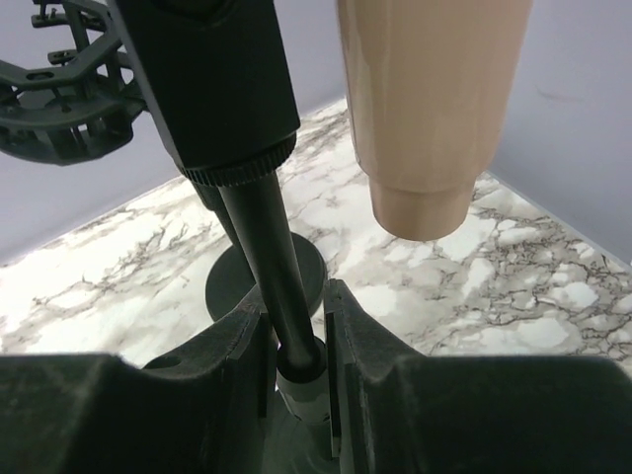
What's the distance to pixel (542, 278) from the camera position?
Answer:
30.2 cm
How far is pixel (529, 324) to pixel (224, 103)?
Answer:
29.1 cm
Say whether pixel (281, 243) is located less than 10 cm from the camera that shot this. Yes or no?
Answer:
Yes
